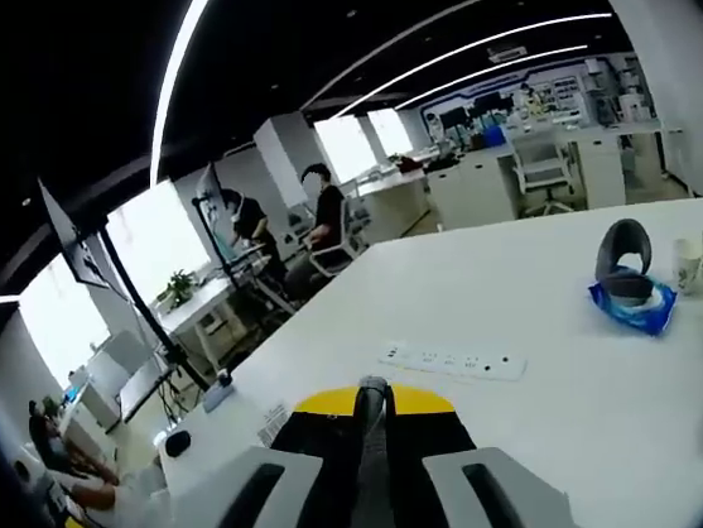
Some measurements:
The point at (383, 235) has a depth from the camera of 3.547 m.
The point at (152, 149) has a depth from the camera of 2.412 m.
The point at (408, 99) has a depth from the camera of 5.664 m.
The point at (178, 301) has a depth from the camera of 2.700 m.
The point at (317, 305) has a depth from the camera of 0.897 m.
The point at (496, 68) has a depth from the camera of 4.268 m.
